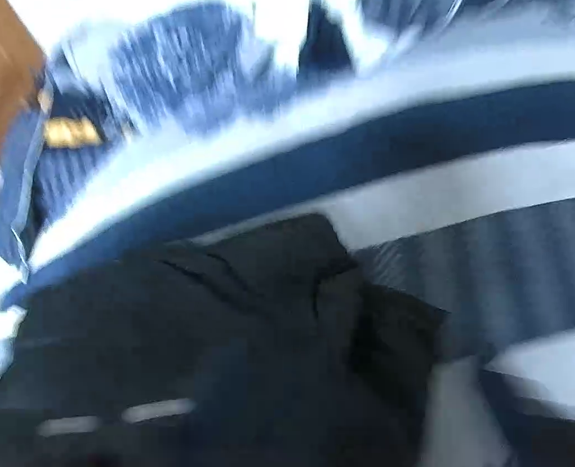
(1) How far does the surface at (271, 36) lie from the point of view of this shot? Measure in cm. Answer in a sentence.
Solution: Relative to the camera, the surface at (271, 36) sits at a depth of 44.5 centimeters.
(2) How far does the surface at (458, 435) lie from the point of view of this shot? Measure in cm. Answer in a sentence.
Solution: Relative to the camera, the surface at (458, 435) sits at a depth of 14.6 centimeters.
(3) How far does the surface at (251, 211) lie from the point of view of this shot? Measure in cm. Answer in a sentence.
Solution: Relative to the camera, the surface at (251, 211) sits at a depth of 33.0 centimeters.
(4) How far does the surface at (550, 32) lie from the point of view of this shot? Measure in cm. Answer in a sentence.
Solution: Relative to the camera, the surface at (550, 32) sits at a depth of 28.9 centimeters.
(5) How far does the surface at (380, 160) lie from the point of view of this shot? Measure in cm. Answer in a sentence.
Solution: Relative to the camera, the surface at (380, 160) sits at a depth of 28.9 centimeters.
